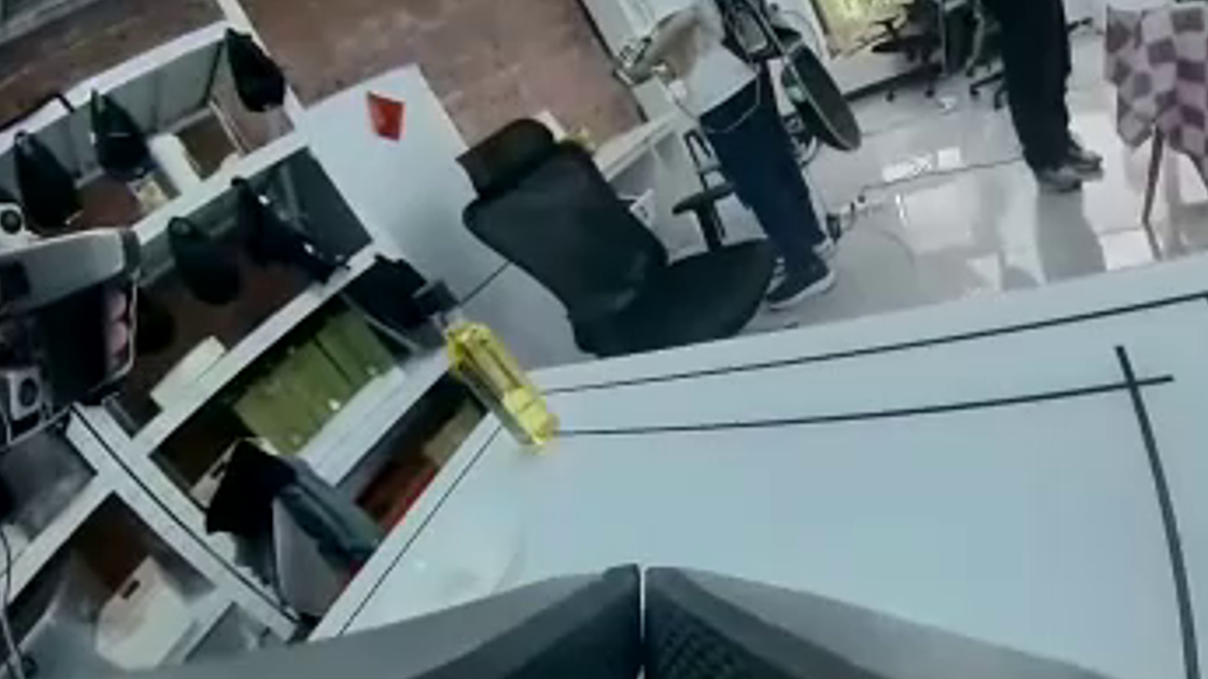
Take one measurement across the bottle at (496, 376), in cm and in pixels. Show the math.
Actual size ≈ 16.6 cm
Edges: (451, 326), (549, 435)
Size in the image = √((549 − 451)² + (435 − 326)²) = 147 px
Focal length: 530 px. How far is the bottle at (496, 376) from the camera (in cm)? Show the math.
Depth = focal length × actual size ÷ size in the image = 530 × 16.6 ÷ 147 = 59.9 cm
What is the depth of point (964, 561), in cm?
25.2
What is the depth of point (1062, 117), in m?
1.807
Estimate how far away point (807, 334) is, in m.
0.510
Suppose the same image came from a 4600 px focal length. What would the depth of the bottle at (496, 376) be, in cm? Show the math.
Depth = focal length × actual size ÷ size in the image = 4600 × 16.6 ÷ 147 = 519.5 cm
